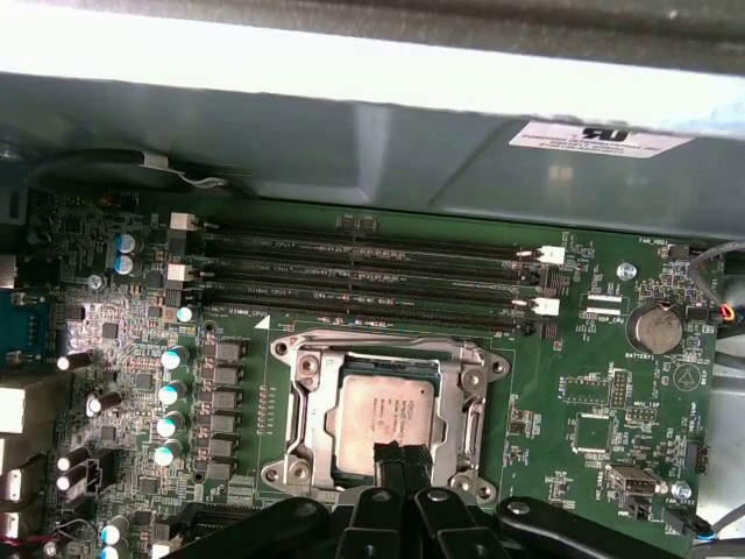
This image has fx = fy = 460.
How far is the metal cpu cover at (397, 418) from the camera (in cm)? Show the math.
Real span ≈ 8.3 cm
Endpoints: (289, 411), (482, 424)
Apparent span = √((482 - 289)² + (424 - 411)²) = 193 px
Depth = focal length · real span / apparent span = 460 · 8.3 / 193 = 19.8 cm
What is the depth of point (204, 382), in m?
0.20
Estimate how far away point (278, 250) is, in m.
0.20
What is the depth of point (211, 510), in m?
0.20
